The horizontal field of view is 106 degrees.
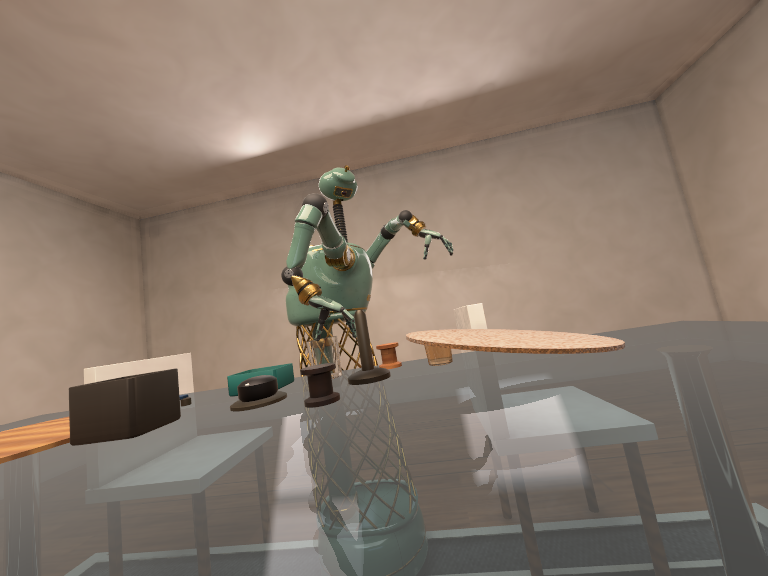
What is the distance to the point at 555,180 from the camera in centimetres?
316.5

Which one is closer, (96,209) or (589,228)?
(589,228)

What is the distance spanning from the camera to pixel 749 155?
2.363 meters

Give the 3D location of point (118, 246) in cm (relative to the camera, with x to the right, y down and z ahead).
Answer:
(-325.7, -50.9, 352.6)

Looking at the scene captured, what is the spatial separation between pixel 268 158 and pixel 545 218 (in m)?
3.043

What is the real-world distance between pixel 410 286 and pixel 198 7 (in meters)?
2.639

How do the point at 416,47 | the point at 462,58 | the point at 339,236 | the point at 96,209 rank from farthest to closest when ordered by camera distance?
1. the point at 96,209
2. the point at 462,58
3. the point at 416,47
4. the point at 339,236

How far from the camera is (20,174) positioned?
267.1 centimetres

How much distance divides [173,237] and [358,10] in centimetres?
344.5

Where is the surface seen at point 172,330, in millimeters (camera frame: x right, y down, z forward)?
(-2670, 537, 3629)

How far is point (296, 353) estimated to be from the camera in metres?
3.373

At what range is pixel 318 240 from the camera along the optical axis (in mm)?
3480

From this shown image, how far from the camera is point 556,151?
3196 mm

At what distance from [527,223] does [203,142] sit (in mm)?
3340

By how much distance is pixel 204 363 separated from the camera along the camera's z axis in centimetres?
352.2

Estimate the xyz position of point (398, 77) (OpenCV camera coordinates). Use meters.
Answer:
(0.115, -1.676, 2.289)

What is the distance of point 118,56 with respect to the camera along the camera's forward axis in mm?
1797

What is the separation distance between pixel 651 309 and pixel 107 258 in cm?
599.5

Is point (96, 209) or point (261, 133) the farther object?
point (96, 209)

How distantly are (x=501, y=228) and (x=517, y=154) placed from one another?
0.876 metres

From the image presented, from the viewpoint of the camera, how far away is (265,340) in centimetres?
344.3

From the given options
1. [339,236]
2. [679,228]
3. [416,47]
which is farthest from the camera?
[679,228]

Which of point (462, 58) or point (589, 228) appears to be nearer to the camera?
point (462, 58)
